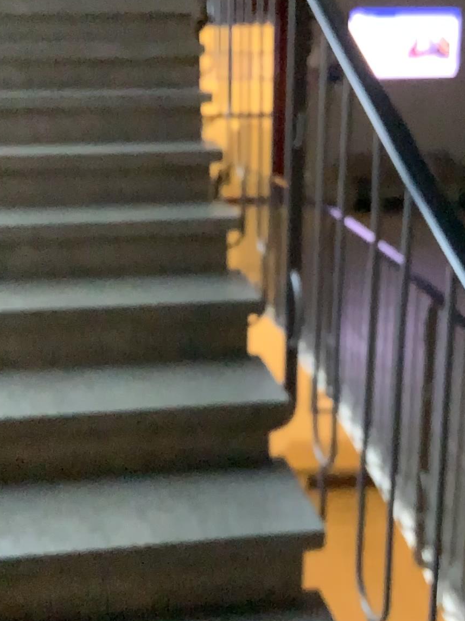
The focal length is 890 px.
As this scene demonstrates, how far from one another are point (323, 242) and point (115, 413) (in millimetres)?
586

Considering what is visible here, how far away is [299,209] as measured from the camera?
6.10 feet

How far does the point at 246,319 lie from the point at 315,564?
0.68 metres

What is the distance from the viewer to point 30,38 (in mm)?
3328

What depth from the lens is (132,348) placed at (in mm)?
2210

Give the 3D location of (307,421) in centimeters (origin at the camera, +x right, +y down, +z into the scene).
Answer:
(16, 23, 187)

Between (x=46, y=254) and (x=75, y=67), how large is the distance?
3.55 feet

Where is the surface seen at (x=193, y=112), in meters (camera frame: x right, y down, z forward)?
(-0.14, -0.68, 3.06)

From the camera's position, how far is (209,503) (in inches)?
72.7

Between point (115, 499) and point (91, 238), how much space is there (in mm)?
837

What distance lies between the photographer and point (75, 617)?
1720 millimetres

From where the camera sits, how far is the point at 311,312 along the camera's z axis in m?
1.85

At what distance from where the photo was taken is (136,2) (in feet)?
11.7

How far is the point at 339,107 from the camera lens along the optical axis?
164 cm

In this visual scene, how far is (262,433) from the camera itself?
2.02 metres

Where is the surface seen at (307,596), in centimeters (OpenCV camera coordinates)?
(15, 57, 179)
